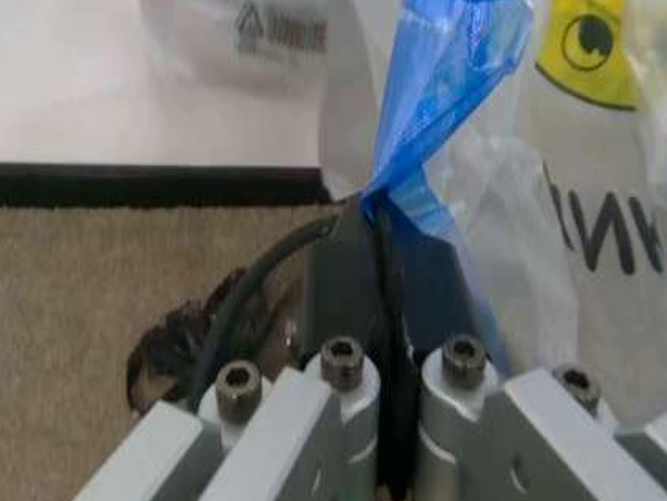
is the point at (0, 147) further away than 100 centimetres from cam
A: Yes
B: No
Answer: B
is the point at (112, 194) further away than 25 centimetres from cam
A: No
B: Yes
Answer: B
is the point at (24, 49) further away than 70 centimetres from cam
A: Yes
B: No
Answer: B
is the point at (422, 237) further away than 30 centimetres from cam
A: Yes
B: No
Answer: B
